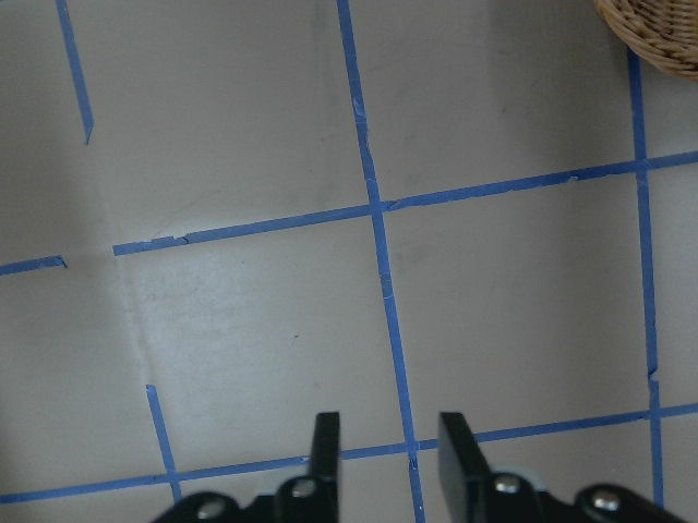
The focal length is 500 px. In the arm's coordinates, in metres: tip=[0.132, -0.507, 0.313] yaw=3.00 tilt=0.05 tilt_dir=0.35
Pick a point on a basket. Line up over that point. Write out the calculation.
Basket: pixel (658, 19)
Spot straight below the gripper: (381, 283)
Error right in the picture: about 0.232 m
Error up in the picture: about 0.224 m
Picture right, in the arm's axes = (cos(yaw), sin(yaw)) = (cos(3.00), sin(3.00)) = (-0.990, 0.141)
Picture up, in the arm's axes = (-sin(yaw), cos(yaw)) = (-0.141, -0.990)
Move = error right * picture right + error up * picture up = 0.232 * (-0.990, 0.141) + 0.224 * (-0.141, -0.990) = (-0.261, -0.189) m
Target = tip + move = (0.132, -0.507) + (-0.261, -0.189) = (-0.129, -0.696) m
Distance to move = sqrt((-0.261)^2 + (-0.189)^2) = 0.322 m
Lined up before the move (within 0.02 m)? 0.322 >= 0.02, so no
